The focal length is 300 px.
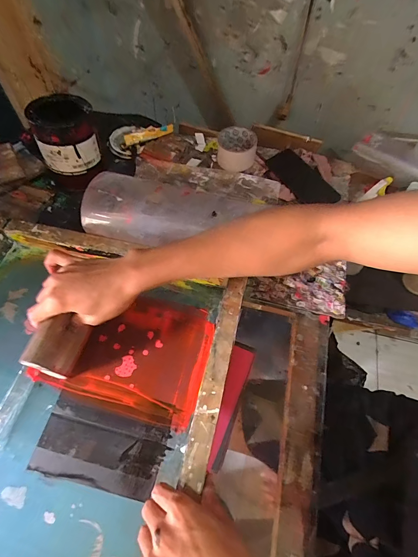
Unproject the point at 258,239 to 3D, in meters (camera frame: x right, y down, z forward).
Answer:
(0.056, -0.044, 0.331)

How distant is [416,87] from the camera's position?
0.72 m

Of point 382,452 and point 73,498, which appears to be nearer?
point 73,498

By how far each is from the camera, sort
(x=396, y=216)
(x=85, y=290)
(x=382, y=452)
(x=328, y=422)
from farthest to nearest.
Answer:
1. (x=328, y=422)
2. (x=382, y=452)
3. (x=85, y=290)
4. (x=396, y=216)

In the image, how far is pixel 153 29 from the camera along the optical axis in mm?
781

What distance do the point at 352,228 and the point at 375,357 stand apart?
95.3cm

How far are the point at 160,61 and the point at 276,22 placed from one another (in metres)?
0.34

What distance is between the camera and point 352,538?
37.0cm

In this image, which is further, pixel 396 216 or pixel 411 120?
pixel 411 120

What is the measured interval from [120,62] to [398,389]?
136.4cm

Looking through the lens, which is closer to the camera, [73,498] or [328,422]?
[73,498]

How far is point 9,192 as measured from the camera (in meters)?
0.55

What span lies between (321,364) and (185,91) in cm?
87.8

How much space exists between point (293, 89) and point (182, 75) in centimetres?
32.4

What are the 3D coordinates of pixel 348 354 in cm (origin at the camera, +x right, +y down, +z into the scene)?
(50.3, 27.5, 106.3)

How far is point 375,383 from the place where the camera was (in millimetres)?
1020

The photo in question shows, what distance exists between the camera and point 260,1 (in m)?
0.70

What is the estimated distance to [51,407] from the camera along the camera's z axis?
1.291 ft

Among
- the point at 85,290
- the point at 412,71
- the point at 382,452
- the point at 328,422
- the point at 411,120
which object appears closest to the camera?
the point at 85,290

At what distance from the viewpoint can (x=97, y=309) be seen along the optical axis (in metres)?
0.33

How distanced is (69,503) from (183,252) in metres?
0.32

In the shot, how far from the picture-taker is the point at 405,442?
0.39 meters

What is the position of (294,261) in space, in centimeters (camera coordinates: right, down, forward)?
(9.9, -2.0, 34.0)
